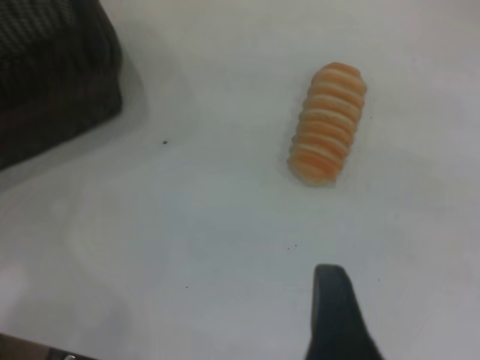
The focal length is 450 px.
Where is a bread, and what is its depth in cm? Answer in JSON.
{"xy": [329, 124], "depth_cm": 48.2}
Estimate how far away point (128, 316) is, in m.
0.46
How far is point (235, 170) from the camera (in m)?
0.52
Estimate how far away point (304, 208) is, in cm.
49.2
